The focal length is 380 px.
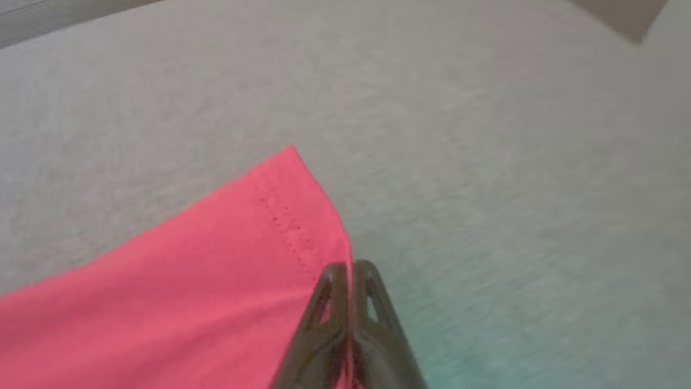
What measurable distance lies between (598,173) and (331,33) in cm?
18.0

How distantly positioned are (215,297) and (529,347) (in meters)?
0.117

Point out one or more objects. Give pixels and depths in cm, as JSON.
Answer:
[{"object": "garment", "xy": [118, 321], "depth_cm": 12.7}]

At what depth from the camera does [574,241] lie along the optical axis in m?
0.164

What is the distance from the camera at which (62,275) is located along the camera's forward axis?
0.137 m

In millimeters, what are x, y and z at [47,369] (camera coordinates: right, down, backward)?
(-97, 57, -116)

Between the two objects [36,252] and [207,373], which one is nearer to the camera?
[207,373]

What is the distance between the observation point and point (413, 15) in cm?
28.6

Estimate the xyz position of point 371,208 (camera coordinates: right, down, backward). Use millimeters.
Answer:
(11, 6, -171)

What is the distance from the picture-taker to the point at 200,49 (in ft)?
0.816

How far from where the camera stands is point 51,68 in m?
0.237

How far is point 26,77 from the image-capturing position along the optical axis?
231 mm

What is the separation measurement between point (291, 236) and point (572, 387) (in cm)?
11.6

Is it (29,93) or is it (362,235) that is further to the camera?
(29,93)

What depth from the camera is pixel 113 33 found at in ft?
0.866

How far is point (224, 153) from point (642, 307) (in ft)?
0.631

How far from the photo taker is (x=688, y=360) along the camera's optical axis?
133 millimetres
